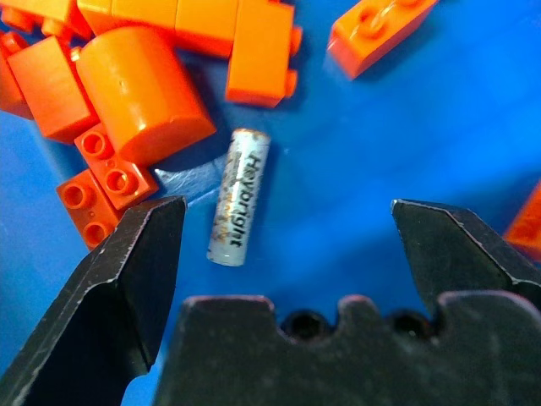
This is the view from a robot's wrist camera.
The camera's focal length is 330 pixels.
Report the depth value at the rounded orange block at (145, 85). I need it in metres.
It's roughly 0.094 m from the lens.
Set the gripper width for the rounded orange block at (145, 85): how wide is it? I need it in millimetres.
That'd be about 29 mm.
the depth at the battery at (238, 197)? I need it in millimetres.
The battery at (238, 197) sits about 108 mm away.
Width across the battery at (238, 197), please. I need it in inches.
roughly 0.5 in
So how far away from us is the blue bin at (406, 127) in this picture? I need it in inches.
Depth: 4.8 in.
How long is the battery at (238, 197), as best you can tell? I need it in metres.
It's about 0.044 m long.
